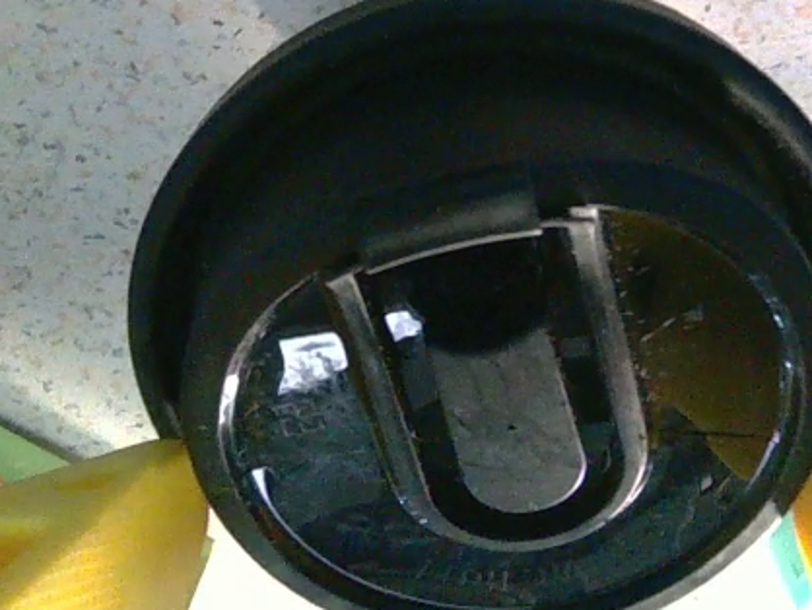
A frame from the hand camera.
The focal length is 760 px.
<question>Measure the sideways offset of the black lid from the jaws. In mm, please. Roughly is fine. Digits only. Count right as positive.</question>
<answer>1</answer>
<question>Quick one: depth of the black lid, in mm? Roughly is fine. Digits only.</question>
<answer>69</answer>
